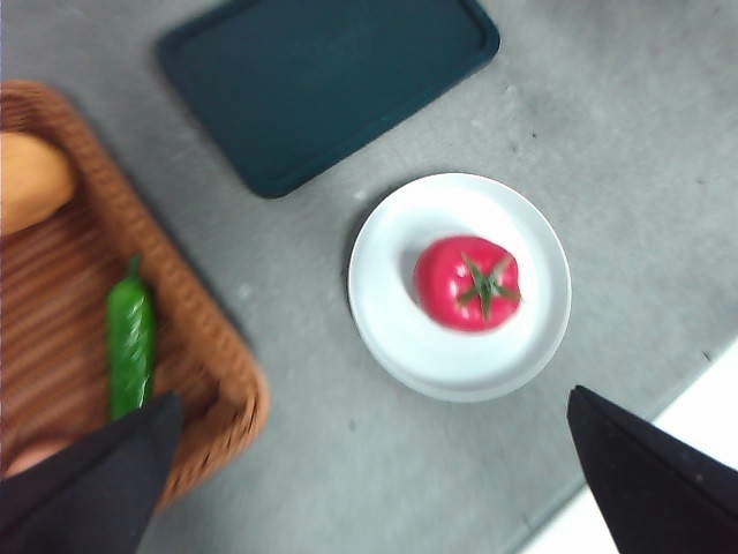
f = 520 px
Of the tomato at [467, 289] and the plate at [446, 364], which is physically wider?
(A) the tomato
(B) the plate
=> (B)
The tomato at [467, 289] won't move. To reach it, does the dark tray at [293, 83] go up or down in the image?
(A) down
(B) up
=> (A)
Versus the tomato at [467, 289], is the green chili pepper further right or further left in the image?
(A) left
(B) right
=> (A)
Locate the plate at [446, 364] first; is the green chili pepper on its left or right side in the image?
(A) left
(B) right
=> (A)
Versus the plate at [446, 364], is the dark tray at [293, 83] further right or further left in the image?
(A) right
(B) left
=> (B)
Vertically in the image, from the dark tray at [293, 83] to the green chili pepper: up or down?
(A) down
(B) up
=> (A)
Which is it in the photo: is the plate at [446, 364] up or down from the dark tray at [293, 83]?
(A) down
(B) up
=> (A)
